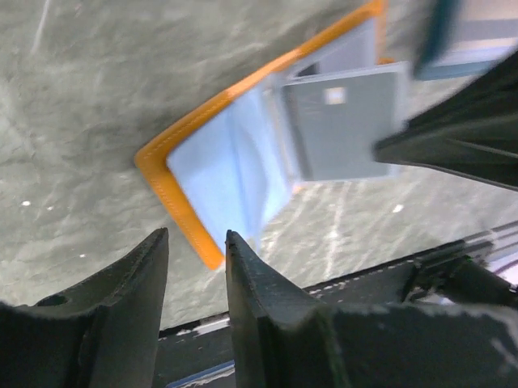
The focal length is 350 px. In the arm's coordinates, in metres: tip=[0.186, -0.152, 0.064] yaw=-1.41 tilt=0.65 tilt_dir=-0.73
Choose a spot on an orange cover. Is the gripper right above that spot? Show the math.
Orange cover: pixel (150, 158)
Where the gripper would land: (149, 186)
Error right in the picture ≈ 0.002 m
Error up in the picture ≈ 0.017 m
Picture right, in the arm's axes = (cos(yaw), sin(yaw)) = (cos(-1.41), sin(-1.41)) = (0.160, -0.987)
Picture up, in the arm's axes = (-sin(yaw), cos(yaw)) = (0.987, 0.160)
Move = error right × picture right + error up × picture up = 0.002 × (0.160, -0.987) + 0.017 × (0.987, 0.160) = (0.017, 0.001) m
Goal = tip + move = (0.186, -0.152) + (0.017, 0.001) = (0.203, -0.151) m
Length of the move = √(0.017² + 0.001²) = 0.017 m
Lined up (within 0.02 m)? 0.017 < 0.02, so yes
